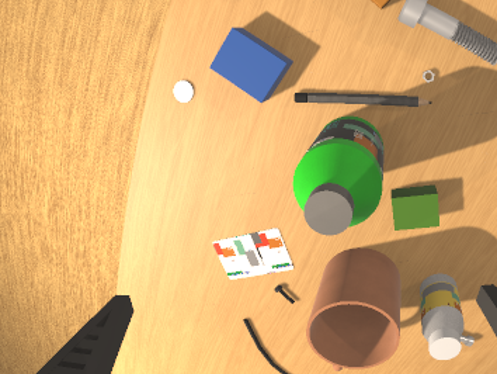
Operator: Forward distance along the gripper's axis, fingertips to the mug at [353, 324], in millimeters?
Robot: Along the gripper's pointing direction, the mug at [353, 324] lies ahead of the fingertips by 219 mm.
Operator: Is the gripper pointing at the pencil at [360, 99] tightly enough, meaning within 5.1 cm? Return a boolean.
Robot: false
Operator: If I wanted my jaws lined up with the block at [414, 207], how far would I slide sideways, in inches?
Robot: To be in line with the block at [414, 207], the fingertips should slide 4.7 in right.
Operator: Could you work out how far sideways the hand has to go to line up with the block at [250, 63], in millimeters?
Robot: The left/right displacement of the block at [250, 63] relative to the tool tip is 31 mm left.
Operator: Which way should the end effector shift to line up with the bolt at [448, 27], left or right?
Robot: To bring the tool in line with the bolt at [448, 27], nudge it right.
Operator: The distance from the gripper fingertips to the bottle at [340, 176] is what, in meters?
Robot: The Euclidean distance from the gripper fingertips to the bottle at [340, 176] is 0.146 m.
